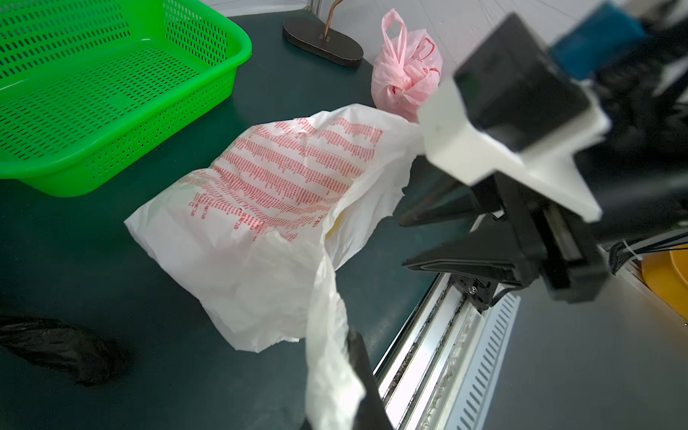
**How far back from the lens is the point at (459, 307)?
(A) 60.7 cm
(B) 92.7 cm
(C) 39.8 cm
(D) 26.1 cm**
C

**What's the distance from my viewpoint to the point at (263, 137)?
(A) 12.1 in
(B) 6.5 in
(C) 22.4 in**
A

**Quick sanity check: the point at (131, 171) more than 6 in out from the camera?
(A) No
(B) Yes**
B

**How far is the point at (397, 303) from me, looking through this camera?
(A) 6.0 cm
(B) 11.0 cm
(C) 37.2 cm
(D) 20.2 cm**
C

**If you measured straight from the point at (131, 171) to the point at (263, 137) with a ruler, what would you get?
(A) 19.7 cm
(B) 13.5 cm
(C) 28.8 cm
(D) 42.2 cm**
A

